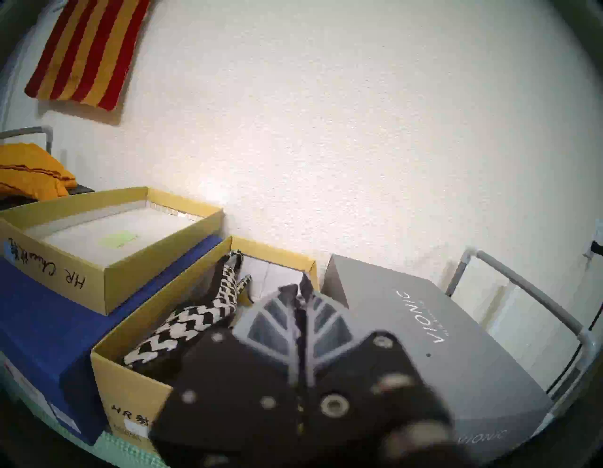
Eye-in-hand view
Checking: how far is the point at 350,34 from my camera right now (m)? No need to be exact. I'd estimate 0.33 m.
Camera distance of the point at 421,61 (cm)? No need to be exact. Around 33 cm.
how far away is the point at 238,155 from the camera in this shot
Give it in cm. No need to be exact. Its depth is about 39 cm.
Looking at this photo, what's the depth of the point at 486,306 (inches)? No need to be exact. 17 in from the camera.
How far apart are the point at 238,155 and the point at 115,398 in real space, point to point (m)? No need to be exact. ~0.36 m
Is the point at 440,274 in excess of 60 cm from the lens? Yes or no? no
